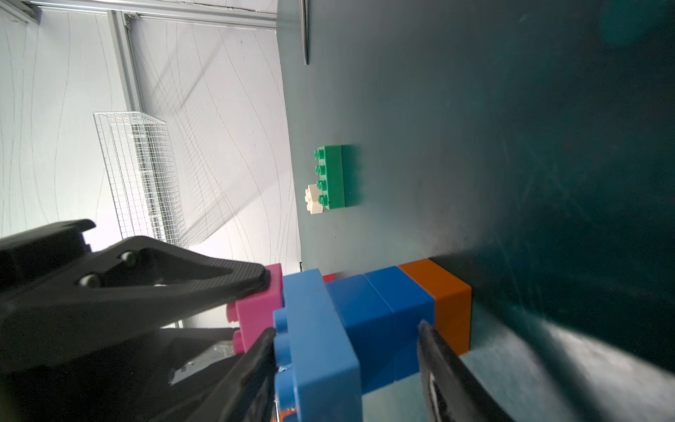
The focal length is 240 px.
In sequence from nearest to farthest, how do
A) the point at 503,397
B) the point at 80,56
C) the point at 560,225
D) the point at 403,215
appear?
1. the point at 560,225
2. the point at 503,397
3. the point at 403,215
4. the point at 80,56

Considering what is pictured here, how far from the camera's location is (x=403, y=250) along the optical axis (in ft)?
0.50

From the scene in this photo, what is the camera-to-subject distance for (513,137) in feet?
0.26

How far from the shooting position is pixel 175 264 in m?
0.14

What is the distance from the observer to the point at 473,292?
0.10m

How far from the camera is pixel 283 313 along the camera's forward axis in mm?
93

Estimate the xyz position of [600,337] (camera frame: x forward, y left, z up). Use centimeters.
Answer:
(6.3, -6.9, -3.2)

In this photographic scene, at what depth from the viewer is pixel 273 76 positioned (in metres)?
0.77

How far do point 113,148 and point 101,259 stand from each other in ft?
2.48

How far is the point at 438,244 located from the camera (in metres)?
0.12

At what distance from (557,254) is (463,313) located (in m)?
0.04

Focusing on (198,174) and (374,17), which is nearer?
(374,17)

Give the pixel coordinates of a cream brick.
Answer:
(313,200)

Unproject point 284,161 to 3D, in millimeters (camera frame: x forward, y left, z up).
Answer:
(820, 202, 148)

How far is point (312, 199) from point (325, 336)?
287 mm

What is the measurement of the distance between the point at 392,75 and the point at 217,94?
0.77 meters

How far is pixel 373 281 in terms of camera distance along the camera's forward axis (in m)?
0.11

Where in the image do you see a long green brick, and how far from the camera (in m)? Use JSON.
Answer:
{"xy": [334, 177], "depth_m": 0.253}

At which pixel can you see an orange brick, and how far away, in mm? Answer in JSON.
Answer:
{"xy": [444, 292], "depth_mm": 100}

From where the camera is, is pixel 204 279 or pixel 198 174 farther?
pixel 198 174
